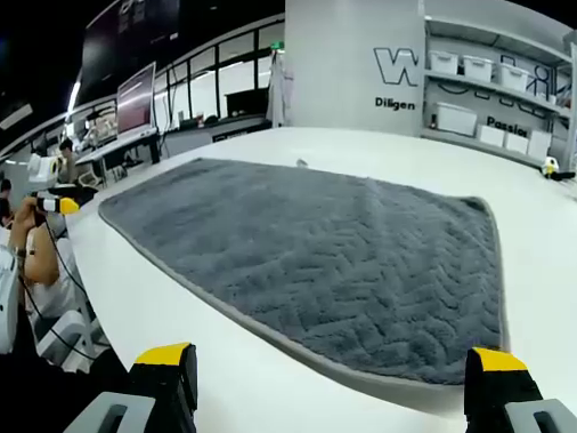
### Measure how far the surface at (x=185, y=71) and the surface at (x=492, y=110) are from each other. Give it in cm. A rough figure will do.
~577 cm

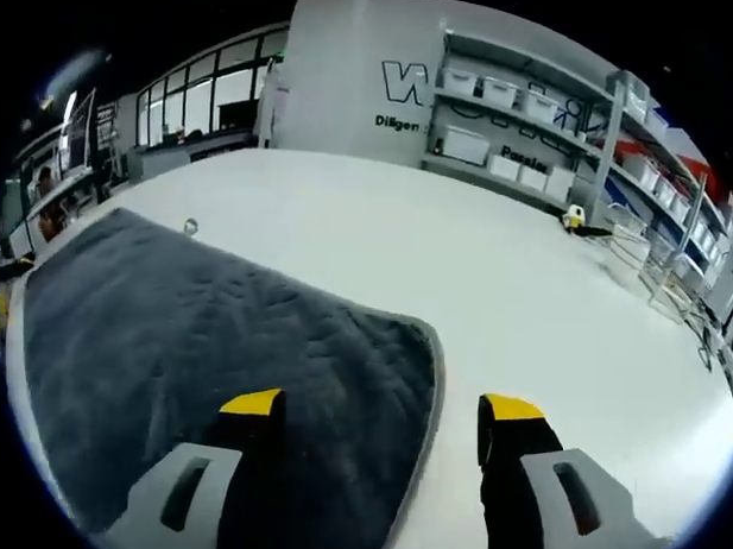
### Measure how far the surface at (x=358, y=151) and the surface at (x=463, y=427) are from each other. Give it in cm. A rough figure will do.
~273 cm

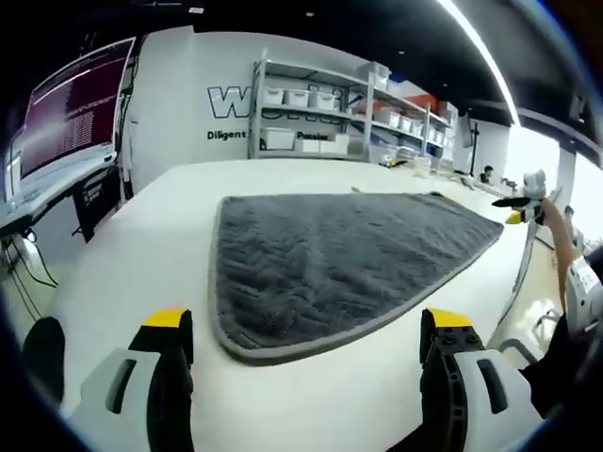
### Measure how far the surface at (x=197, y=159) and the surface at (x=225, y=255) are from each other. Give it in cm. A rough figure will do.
~265 cm

